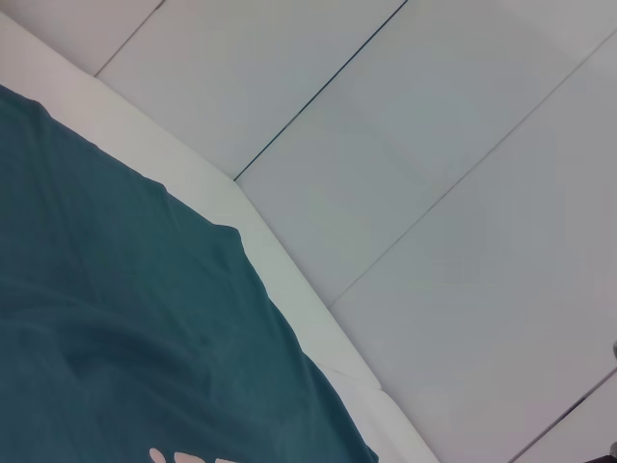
Pixel (297,90) is at a depth of 118 cm.
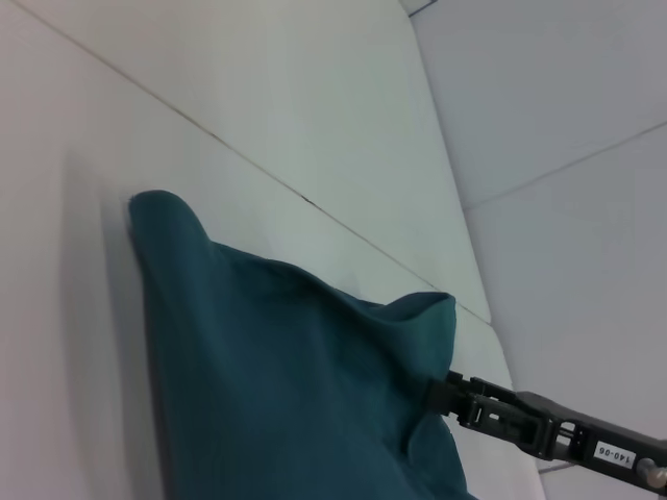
Pixel (328,46) is at a depth of 68 cm.
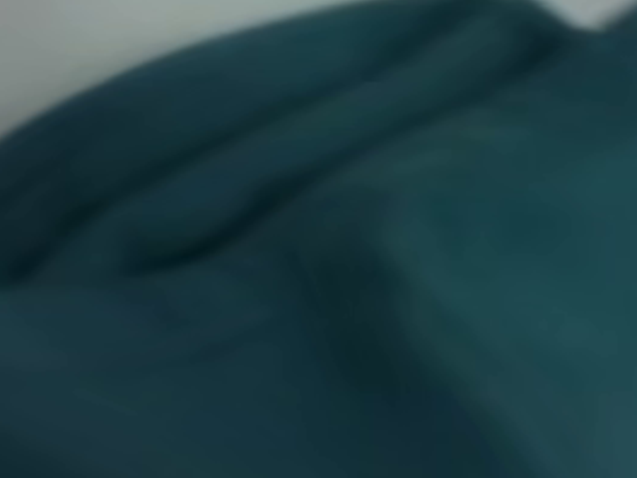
Pixel (295,143) is at a depth of 29 cm.
